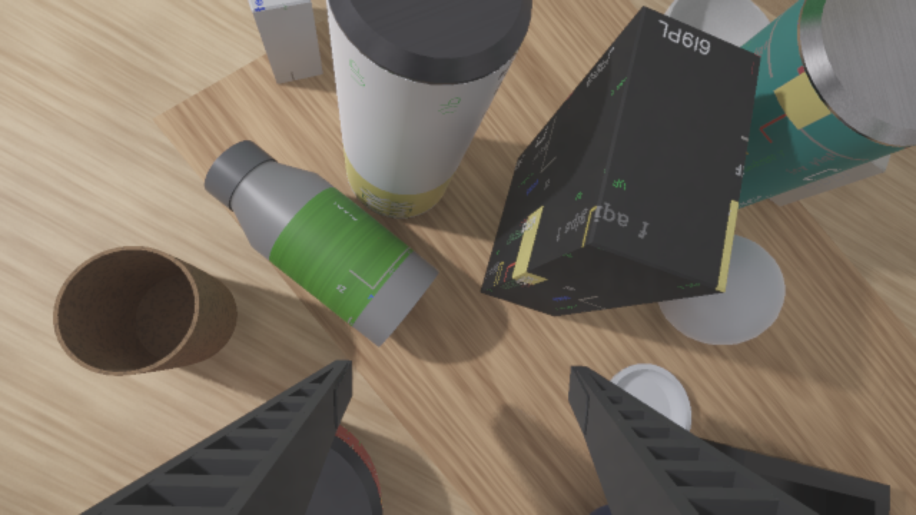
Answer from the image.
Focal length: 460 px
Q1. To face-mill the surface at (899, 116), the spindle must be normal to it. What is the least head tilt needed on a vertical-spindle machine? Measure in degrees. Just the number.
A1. 0

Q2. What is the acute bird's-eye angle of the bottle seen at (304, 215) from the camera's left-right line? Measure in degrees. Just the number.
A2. 37

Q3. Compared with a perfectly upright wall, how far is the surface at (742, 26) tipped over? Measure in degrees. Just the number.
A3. 18

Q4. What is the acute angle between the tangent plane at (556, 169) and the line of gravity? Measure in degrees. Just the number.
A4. 0

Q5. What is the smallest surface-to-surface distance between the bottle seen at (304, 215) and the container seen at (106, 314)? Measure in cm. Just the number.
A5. 2.0

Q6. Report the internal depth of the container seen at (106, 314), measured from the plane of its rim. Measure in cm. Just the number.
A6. 5.1

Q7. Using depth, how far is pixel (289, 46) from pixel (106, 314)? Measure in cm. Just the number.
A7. 13.9

